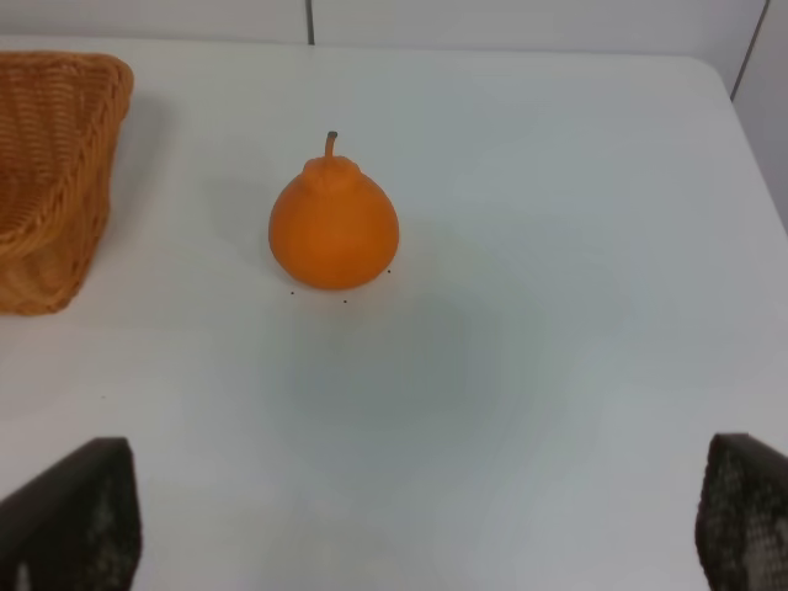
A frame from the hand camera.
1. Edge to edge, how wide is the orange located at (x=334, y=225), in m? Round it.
0.08 m
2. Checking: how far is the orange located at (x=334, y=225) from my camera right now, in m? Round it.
0.46 m
